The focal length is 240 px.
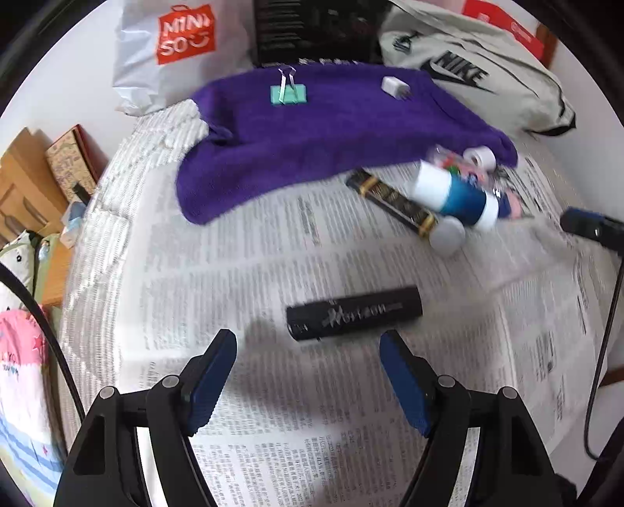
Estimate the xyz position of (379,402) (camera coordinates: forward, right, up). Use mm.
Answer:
(112, 39, -71)

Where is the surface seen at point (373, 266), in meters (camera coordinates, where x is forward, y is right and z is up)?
(0.155, 0.043, 0.003)

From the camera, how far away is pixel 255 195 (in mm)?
178

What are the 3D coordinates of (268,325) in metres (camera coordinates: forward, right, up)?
(0.136, -0.023, -0.031)

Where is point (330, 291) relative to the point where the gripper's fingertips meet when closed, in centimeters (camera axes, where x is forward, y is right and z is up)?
(1.6, 1.4, 2.2)

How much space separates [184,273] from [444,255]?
18.7cm

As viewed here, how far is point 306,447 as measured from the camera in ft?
0.339

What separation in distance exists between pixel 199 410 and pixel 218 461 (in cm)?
7.2

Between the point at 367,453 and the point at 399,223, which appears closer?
the point at 367,453

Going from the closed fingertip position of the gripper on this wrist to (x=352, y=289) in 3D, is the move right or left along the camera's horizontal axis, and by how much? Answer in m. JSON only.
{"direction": "right", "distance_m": 0.028}

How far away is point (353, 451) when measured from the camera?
0.336ft

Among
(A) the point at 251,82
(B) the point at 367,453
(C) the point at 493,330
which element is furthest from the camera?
(A) the point at 251,82

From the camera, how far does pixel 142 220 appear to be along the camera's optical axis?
171mm

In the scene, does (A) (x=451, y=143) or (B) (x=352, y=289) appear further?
(A) (x=451, y=143)

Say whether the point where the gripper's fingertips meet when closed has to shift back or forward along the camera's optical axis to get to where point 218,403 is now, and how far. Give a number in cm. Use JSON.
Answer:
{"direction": "back", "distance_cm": 1.8}

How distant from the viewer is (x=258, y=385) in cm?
11.8

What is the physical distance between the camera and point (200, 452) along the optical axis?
3.91 inches

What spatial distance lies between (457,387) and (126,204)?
0.287 meters

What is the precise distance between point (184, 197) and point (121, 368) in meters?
0.133

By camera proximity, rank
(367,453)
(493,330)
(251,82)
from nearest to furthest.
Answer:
(367,453), (493,330), (251,82)

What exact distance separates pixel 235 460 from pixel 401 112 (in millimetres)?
379

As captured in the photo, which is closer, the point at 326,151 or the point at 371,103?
the point at 326,151

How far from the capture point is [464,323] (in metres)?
0.131

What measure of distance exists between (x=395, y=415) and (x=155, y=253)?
0.646 ft

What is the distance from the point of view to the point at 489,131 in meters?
0.196

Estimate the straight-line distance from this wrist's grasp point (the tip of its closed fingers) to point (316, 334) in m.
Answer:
0.006

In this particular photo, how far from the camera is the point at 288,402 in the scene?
0.114 metres
